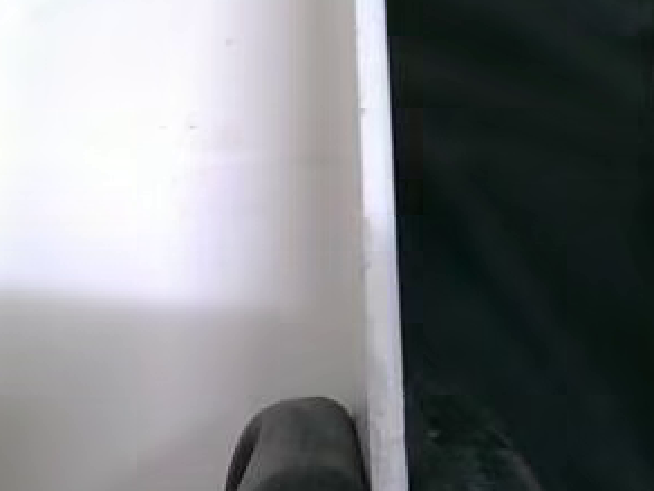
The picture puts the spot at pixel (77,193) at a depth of 16.0 cm.
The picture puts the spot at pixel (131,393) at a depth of 14.3 cm.
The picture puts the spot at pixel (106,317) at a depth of 14.9 cm.
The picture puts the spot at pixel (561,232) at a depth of 19.8 cm.
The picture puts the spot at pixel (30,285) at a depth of 15.3 cm.
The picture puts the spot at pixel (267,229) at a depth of 15.3 cm.
